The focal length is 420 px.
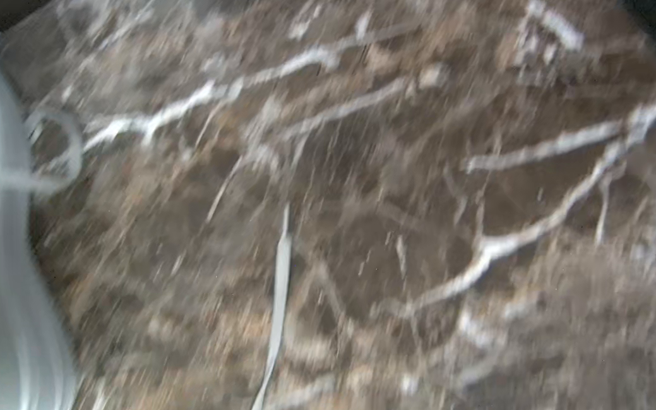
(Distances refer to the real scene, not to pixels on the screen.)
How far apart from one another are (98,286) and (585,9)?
33.5 cm

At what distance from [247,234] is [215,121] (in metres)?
0.08

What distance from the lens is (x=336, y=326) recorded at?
23.6 cm

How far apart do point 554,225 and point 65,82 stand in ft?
1.13

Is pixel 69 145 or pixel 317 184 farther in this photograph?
pixel 69 145

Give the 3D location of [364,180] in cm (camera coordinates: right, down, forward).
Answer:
(2.0, -1.2, 25.7)

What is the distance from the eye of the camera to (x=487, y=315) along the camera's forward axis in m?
0.23

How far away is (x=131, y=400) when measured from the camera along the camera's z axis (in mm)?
244

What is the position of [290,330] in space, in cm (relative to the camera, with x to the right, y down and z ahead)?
(-2.3, 6.8, 24.0)

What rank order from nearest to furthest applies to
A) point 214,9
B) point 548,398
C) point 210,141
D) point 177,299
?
point 548,398
point 177,299
point 210,141
point 214,9

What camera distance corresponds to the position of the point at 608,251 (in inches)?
8.87

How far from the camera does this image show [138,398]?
24.3 cm

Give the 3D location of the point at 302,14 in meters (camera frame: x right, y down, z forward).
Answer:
(-0.019, -0.119, 0.297)

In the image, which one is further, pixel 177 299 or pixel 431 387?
pixel 177 299

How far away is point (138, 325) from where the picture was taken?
0.26 m

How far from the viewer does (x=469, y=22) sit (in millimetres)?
274

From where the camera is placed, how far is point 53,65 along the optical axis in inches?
12.84

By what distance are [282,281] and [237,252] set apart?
3.4 centimetres

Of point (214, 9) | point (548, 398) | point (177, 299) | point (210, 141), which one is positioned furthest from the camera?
point (214, 9)

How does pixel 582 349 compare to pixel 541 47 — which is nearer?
pixel 582 349

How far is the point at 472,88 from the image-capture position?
0.26 m

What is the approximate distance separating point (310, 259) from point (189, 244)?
0.08 meters

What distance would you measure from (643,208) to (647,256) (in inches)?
0.89
